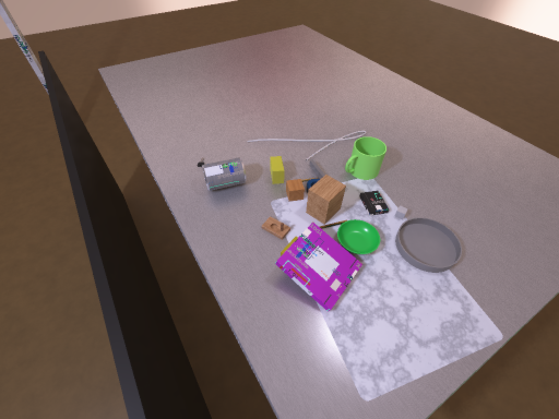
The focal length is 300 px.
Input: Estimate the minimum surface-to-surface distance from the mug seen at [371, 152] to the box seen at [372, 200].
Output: about 59 mm
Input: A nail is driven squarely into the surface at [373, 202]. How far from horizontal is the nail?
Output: about 89 degrees
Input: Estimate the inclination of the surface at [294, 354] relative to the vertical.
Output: about 90 degrees
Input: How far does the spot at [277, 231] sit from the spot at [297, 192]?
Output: about 130 mm
